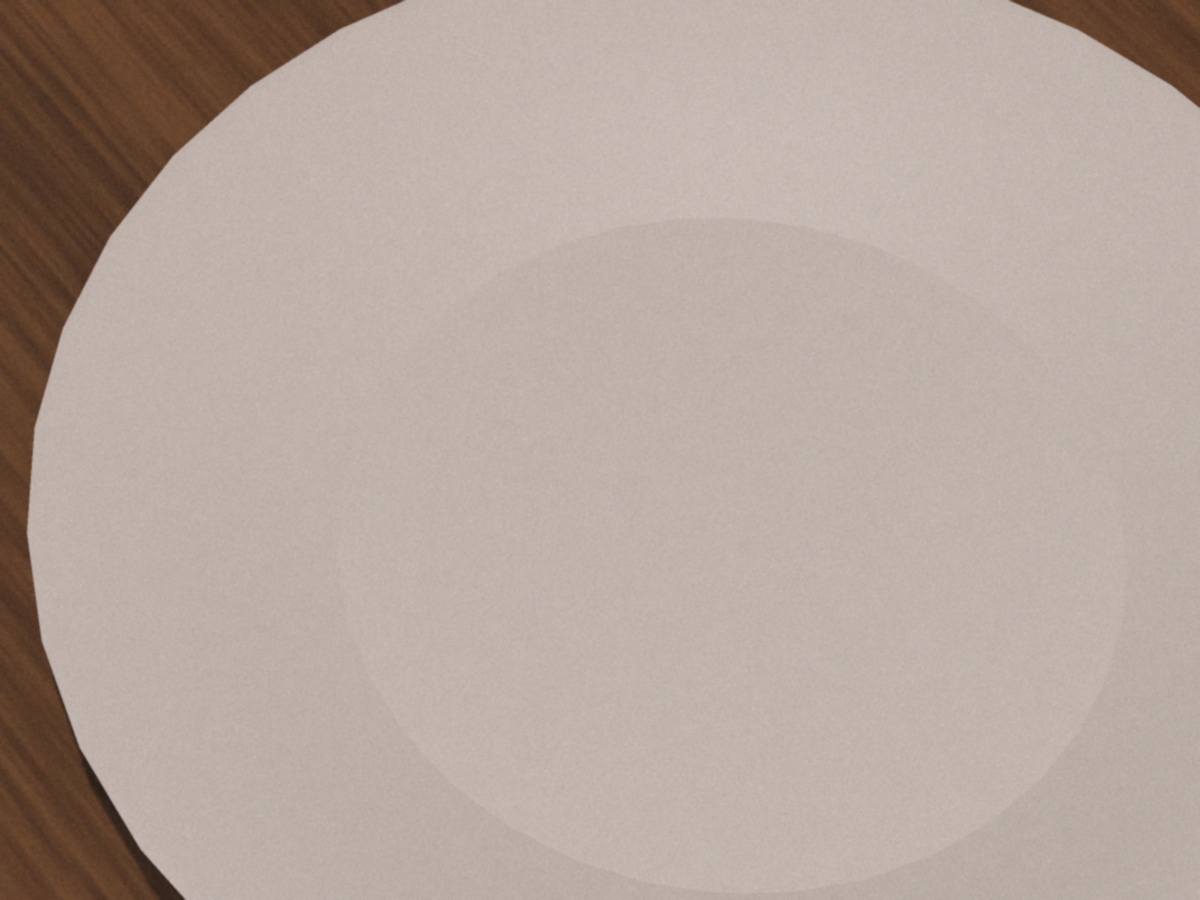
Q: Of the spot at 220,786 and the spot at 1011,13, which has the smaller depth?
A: The spot at 220,786
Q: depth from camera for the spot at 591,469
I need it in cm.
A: Around 57.3 centimeters
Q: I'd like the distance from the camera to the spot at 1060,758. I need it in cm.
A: Around 54.6 centimeters
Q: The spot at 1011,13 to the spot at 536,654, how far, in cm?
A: Around 15.5 centimeters
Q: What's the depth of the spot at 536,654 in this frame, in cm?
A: Around 55.3 centimeters
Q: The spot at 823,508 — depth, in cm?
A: Around 57.1 centimeters
